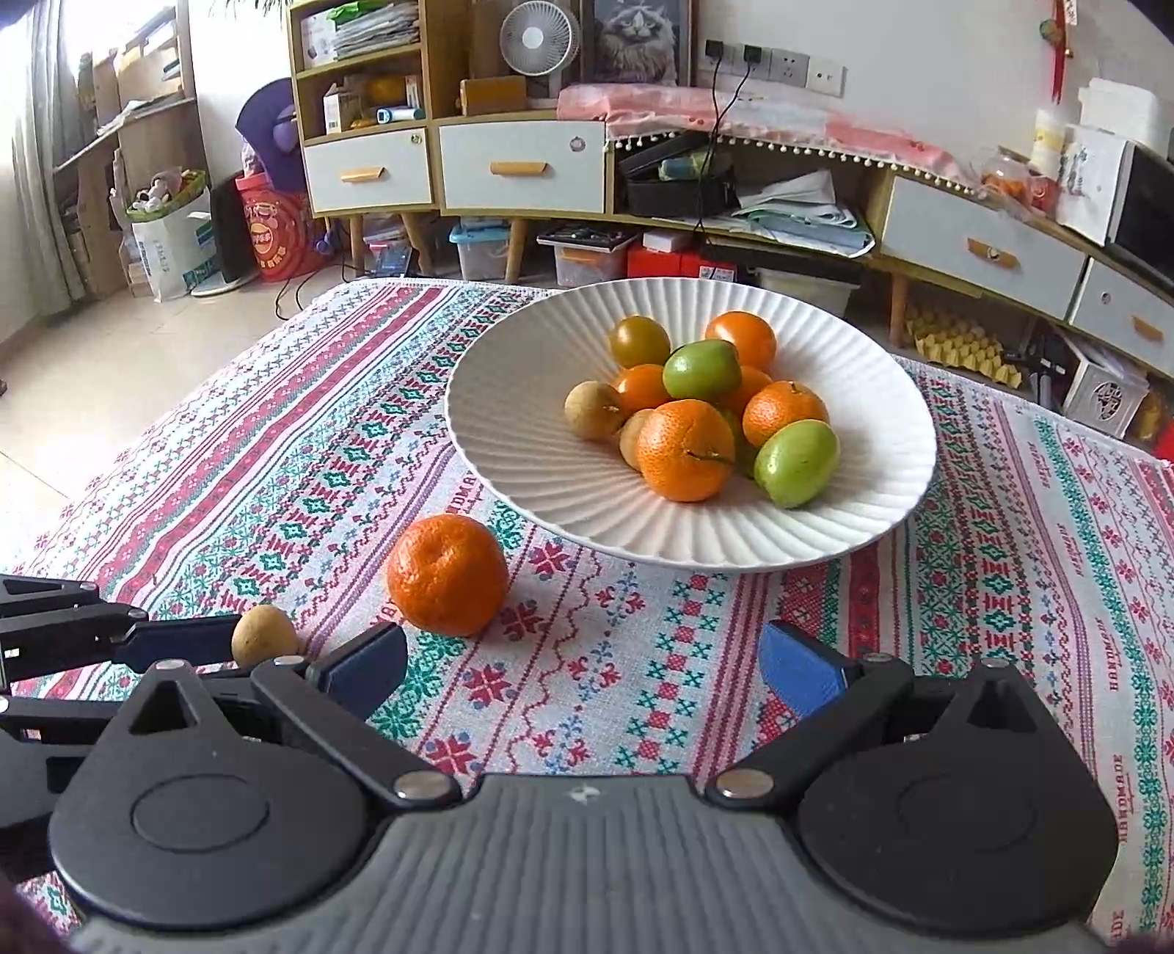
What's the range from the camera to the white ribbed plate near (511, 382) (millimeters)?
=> 244 millimeters.
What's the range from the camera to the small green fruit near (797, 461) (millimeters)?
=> 179 millimeters.
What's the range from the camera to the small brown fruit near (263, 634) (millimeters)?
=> 161 millimeters.
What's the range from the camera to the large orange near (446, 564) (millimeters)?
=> 167 millimeters.
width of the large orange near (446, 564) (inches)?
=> 1.6 inches.
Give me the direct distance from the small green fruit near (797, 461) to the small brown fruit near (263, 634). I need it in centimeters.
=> 19.4 centimeters.
